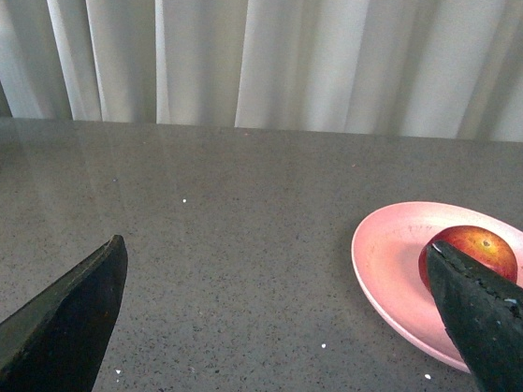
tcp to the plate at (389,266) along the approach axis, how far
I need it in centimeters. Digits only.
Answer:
23.1
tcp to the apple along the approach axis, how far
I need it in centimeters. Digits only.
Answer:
18.4
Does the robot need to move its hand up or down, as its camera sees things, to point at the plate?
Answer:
down
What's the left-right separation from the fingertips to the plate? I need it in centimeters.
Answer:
right: 16.0
